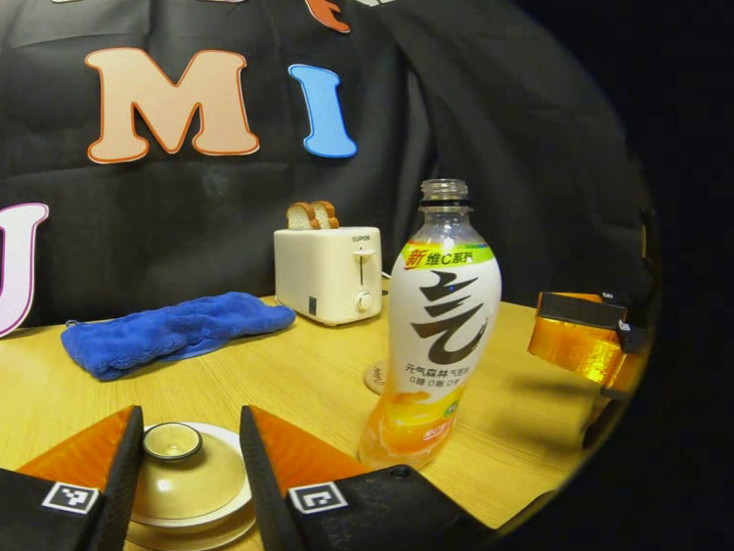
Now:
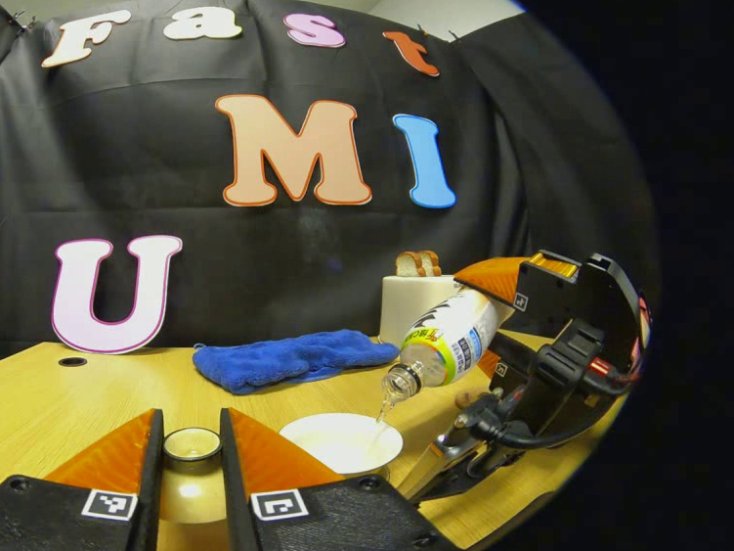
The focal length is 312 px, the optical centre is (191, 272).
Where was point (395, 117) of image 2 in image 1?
[291, 67]
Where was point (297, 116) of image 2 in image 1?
[177, 67]
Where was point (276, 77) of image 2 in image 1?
[160, 30]
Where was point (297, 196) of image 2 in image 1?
[173, 148]
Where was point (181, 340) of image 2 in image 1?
[58, 316]
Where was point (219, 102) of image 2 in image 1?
[90, 57]
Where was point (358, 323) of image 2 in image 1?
[246, 283]
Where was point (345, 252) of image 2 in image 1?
[230, 206]
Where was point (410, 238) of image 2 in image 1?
[305, 188]
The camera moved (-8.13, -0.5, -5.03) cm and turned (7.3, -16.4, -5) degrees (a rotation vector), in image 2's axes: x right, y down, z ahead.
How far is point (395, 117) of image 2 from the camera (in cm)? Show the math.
Same point in image 1: (291, 67)
Lens distortion: too large to triangulate
Depth by eye ≈ 59.7 cm
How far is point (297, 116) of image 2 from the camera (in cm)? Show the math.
Same point in image 1: (177, 67)
Lens distortion: too large to triangulate
Depth by eye ≈ 63.1 cm
